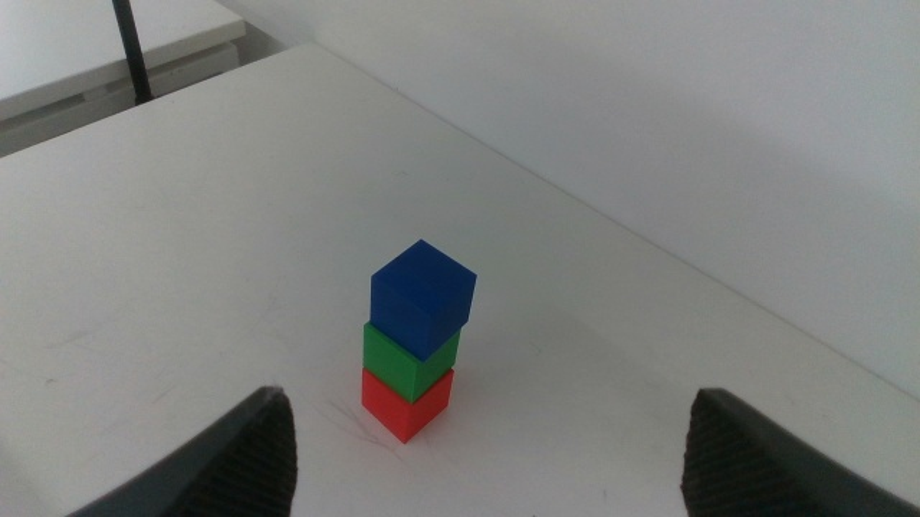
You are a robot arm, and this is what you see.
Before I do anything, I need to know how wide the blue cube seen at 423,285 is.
About 2.7 inches
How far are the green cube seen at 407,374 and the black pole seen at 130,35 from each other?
About 22.4 inches
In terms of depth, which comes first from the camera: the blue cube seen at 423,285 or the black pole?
The blue cube
